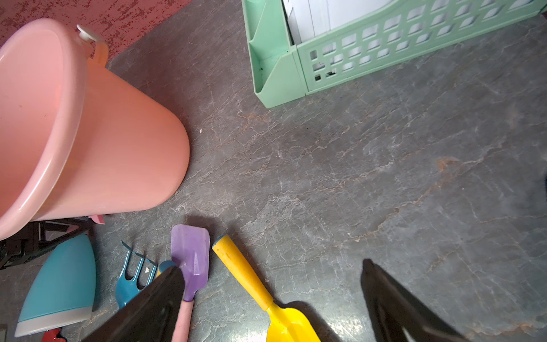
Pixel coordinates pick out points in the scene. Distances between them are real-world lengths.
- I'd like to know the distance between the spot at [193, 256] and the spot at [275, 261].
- 12.8 centimeters.
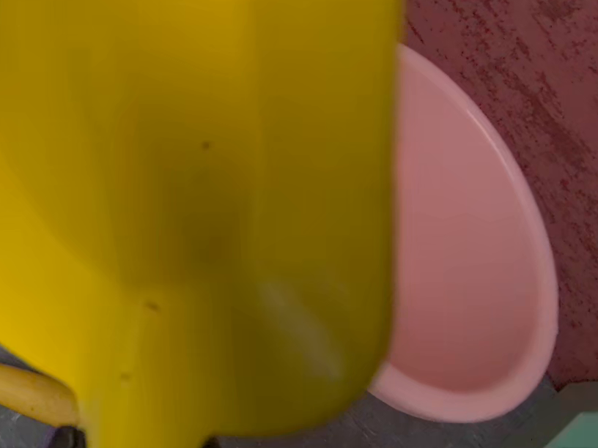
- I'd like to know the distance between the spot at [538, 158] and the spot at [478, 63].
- 10.7 centimeters.
